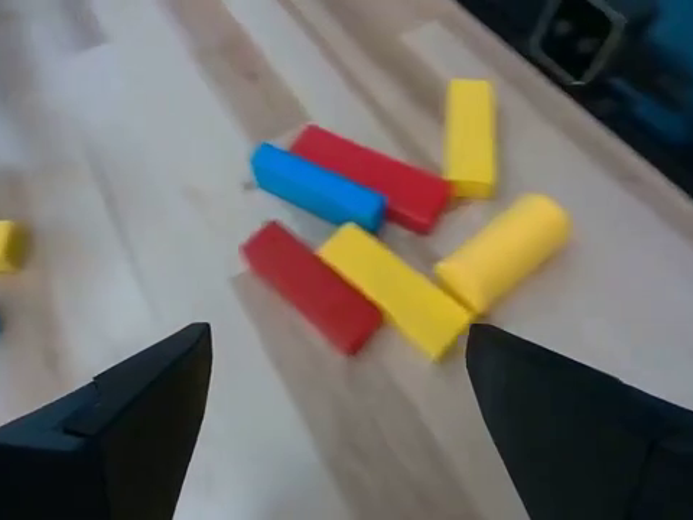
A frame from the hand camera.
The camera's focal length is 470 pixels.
If the yellow cylinder at column 501, row 253 is towed to the left on screen, is it being pulled toward the blue block at column 318, row 184? yes
Would a line sliding down from the top of the photo reach the blue block at column 318, row 184 before the red block at column 311, row 283? yes
Turn this photo 90° to the right: does the yellow cylinder at column 501, row 253 end up above or below the red block at column 311, row 283? below
